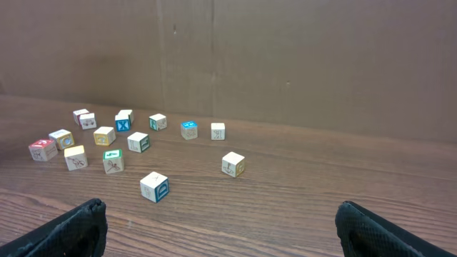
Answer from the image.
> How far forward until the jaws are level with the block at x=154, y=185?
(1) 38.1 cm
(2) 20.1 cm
(2)
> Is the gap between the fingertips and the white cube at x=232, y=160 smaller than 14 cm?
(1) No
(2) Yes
(1)
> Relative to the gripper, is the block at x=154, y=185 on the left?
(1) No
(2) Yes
(2)
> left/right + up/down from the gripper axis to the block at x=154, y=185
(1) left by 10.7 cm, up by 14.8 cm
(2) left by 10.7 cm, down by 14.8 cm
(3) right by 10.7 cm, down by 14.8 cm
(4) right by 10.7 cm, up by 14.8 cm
(2)
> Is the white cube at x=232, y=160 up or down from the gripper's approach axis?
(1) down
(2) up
(1)
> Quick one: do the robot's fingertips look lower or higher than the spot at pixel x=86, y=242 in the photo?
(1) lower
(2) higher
(2)
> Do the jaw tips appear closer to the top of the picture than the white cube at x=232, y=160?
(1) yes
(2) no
(2)
